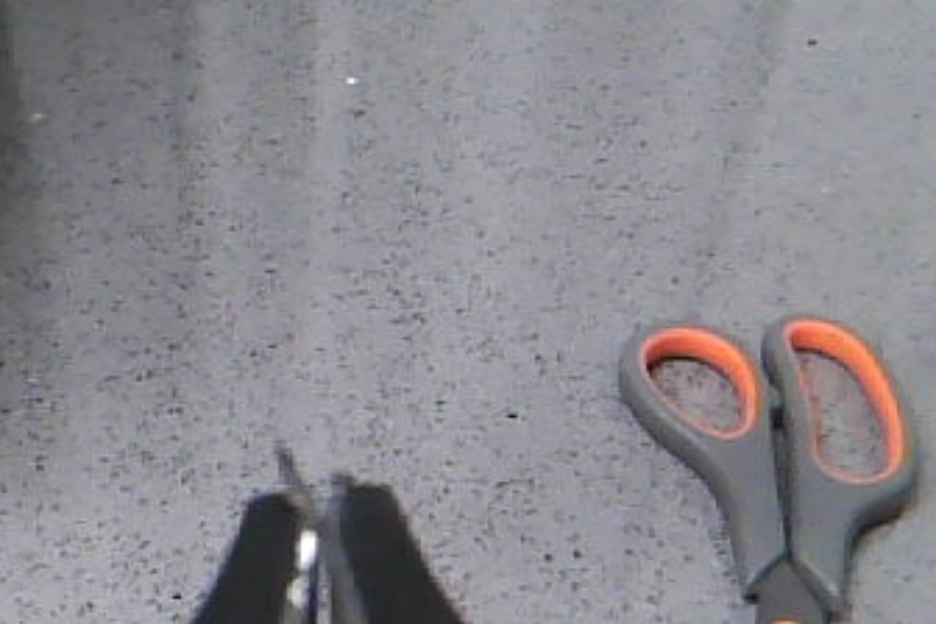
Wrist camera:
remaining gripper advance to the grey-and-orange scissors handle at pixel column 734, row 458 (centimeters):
21.5
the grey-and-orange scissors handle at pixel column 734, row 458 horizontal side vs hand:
right
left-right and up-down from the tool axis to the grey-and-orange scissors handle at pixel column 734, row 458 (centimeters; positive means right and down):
11.2, 11.5
